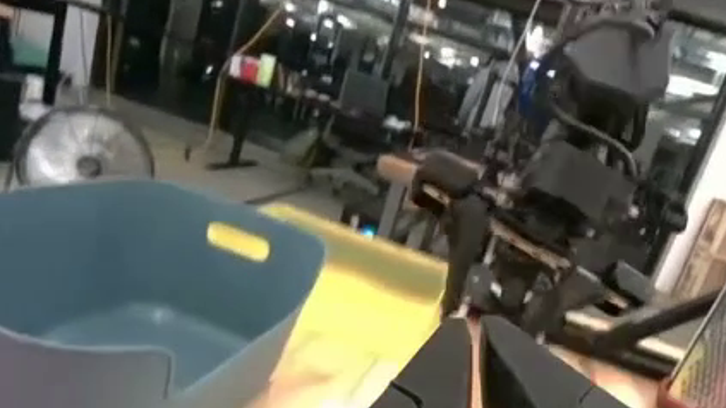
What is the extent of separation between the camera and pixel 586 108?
359 mm

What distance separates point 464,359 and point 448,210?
326 millimetres

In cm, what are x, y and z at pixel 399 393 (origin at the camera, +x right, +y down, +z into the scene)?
(0.5, 2.5, 7.1)

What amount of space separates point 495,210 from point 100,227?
0.316 metres

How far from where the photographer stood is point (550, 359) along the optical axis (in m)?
0.080

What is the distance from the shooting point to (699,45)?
3.942m

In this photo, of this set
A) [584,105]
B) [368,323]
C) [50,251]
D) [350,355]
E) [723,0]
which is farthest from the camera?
[723,0]

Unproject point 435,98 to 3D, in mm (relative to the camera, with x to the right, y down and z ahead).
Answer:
(587, -838, 4475)

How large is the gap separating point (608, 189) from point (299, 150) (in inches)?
166.15

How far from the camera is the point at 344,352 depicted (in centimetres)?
55.1

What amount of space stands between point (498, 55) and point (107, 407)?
440.7 cm

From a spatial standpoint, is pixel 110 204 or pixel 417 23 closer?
pixel 110 204

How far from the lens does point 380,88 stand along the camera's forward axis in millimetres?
3803

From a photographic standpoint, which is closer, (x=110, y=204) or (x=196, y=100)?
(x=110, y=204)

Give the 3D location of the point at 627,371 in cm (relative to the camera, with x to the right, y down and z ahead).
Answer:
(36.0, 22.7, 70.4)

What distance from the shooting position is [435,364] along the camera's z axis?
80 mm

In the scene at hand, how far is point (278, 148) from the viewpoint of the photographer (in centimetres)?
458.4

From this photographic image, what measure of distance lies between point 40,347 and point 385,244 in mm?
556

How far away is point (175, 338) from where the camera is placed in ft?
1.633

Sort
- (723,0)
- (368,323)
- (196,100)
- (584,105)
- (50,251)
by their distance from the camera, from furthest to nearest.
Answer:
(196,100) → (723,0) → (368,323) → (50,251) → (584,105)

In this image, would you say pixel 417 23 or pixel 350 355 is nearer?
pixel 350 355

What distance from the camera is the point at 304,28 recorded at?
4747 mm

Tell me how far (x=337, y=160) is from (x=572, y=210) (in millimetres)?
3584
